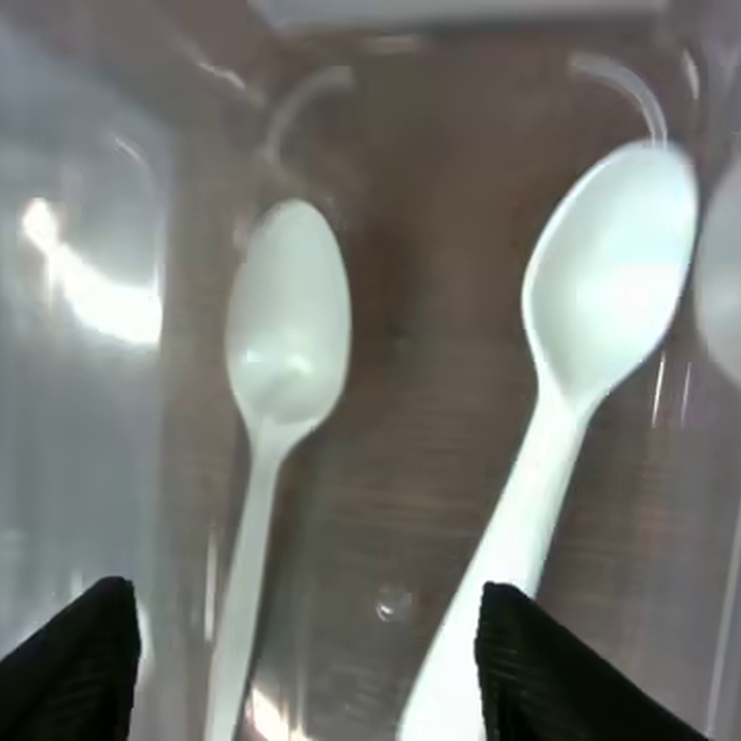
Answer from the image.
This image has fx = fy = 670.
Query: how far left or right do the fingers have to go to be in line with the white spoon @ column 287, row 326
Measure in mm. Just the number. Count right as positive.
Result: -6
Query: Depth estimate for the white spoon @ column 287, row 326, please. Measure in mm. Just the number.
Result: 191
